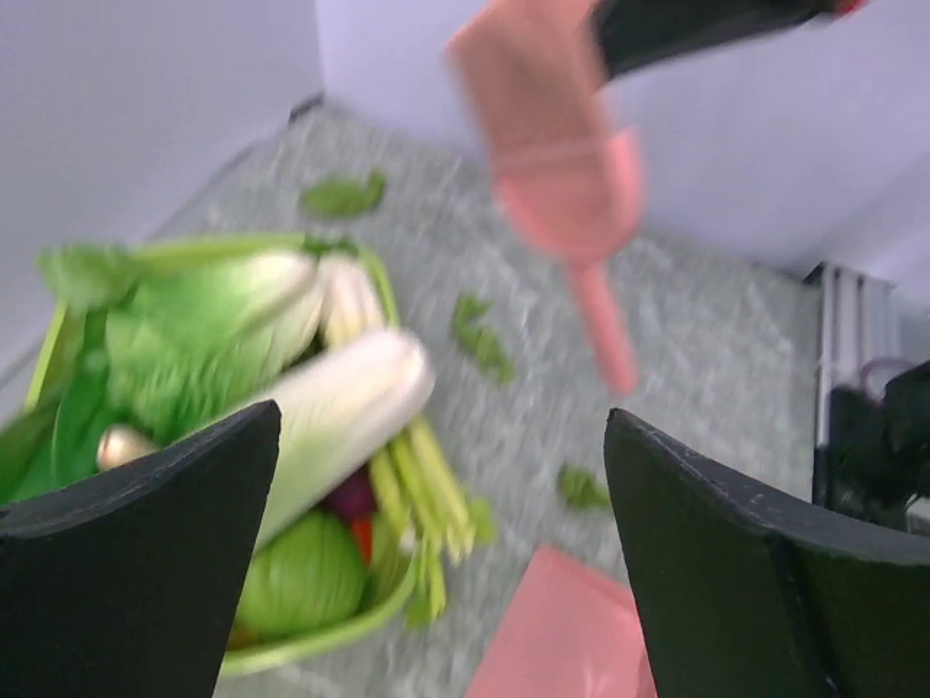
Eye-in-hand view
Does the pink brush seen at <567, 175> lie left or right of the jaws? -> For the pink brush seen at <567, 175>, it's right.
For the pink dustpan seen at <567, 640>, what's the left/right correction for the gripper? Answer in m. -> For the pink dustpan seen at <567, 640>: 0.088 m to the right.
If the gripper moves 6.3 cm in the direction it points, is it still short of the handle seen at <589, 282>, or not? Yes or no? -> Yes
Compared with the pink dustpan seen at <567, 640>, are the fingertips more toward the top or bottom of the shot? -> The fingertips are nearer the top of the shot than the pink dustpan seen at <567, 640>.
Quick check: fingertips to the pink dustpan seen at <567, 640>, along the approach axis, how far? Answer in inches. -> Estimated 1.1 in.
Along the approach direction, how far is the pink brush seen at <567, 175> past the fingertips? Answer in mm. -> 135 mm or so.
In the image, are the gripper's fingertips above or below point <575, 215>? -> The gripper's fingertips appear below point <575, 215> in the image.
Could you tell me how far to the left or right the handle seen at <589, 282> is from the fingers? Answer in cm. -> 6.6 cm to the right, approximately.
